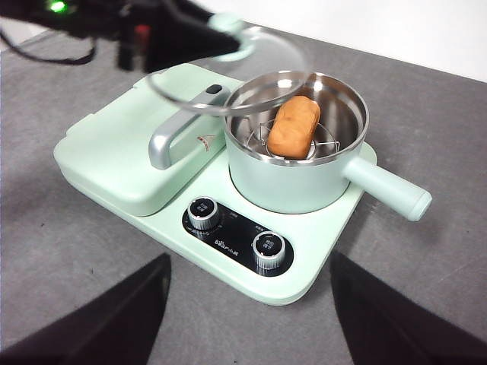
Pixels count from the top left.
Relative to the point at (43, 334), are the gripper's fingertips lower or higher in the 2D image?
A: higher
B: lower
A
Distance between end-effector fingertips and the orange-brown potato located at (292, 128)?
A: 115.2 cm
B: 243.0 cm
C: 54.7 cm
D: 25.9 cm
D
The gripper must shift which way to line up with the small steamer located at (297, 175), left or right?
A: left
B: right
B
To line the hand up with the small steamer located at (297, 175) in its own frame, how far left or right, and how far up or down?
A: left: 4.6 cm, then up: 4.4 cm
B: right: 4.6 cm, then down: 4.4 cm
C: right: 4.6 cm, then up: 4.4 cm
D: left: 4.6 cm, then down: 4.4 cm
B
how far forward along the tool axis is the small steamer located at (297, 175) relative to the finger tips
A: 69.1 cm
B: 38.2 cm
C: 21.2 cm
C
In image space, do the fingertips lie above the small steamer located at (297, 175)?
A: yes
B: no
B
